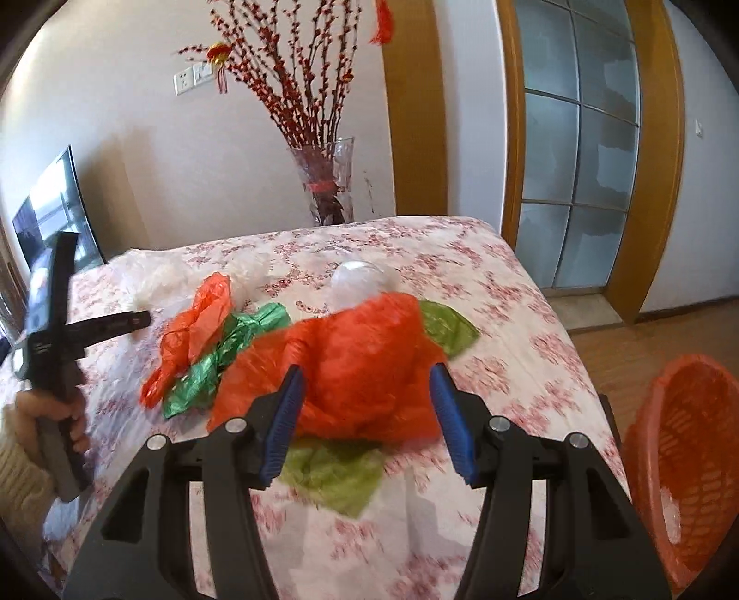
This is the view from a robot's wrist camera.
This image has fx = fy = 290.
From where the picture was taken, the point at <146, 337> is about 10.9 in away.
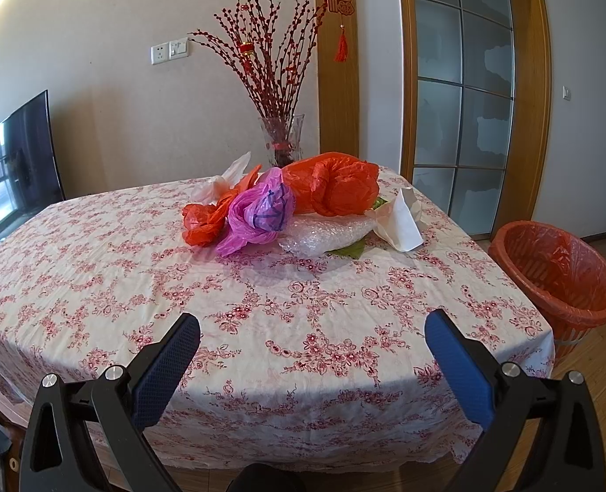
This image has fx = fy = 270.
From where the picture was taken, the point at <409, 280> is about 11.5 in away.
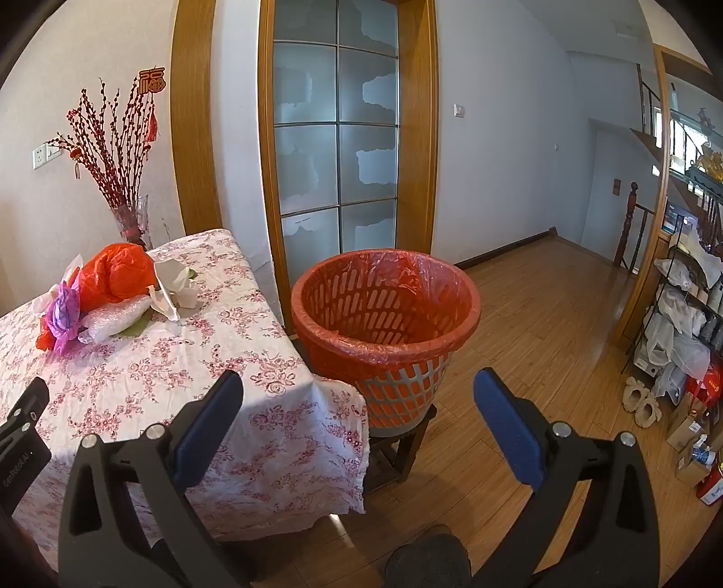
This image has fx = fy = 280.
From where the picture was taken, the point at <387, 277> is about 21.4 in away.
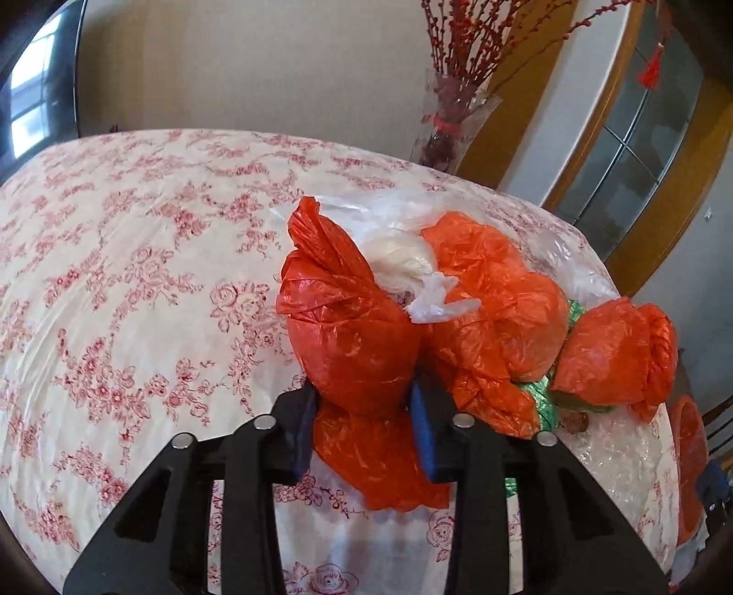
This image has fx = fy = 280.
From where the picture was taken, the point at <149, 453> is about 3.3 in away.
